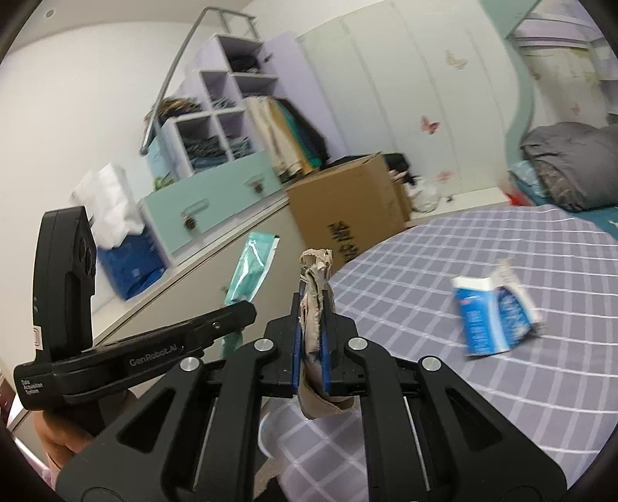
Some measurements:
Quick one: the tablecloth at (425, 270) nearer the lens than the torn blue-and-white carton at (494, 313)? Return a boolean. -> False
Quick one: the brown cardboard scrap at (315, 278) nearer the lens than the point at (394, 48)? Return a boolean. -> True
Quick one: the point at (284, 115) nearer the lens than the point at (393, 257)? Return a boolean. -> False
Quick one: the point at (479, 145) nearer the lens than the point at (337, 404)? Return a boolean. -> False
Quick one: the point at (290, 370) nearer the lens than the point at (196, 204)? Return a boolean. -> True
